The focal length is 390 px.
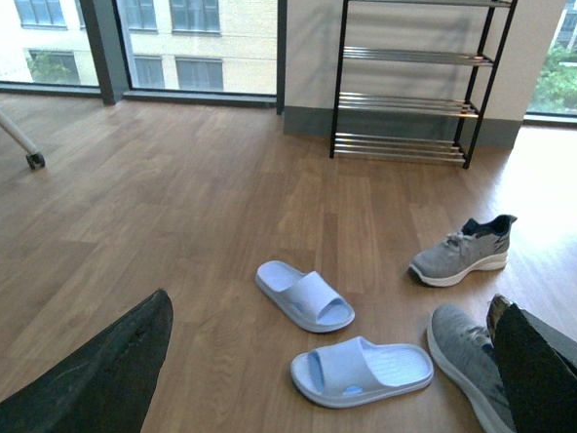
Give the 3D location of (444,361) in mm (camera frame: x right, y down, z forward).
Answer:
(265, 245, 649)

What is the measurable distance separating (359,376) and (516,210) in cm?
79.7

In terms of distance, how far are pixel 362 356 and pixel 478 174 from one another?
3.080 feet

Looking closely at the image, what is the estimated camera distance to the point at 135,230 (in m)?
1.01

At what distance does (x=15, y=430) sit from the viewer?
0.188 ft

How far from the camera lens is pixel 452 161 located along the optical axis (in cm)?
138.9

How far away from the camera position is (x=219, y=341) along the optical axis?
0.71 meters

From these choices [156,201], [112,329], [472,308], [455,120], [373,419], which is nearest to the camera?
[112,329]

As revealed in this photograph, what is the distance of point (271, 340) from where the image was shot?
71.6cm

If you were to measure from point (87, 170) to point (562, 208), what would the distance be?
4.966 feet

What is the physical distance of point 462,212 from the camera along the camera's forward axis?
1.09 m

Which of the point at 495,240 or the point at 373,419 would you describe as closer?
the point at 373,419

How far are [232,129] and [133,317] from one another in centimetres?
165.7

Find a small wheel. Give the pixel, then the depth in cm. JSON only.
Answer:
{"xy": [36, 161], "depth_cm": 131.4}

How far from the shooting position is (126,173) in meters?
1.30

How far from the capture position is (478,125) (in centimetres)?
135.9

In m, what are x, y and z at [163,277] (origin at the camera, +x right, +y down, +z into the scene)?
(-0.276, 0.134, 0.857)

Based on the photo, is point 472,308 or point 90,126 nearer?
point 472,308
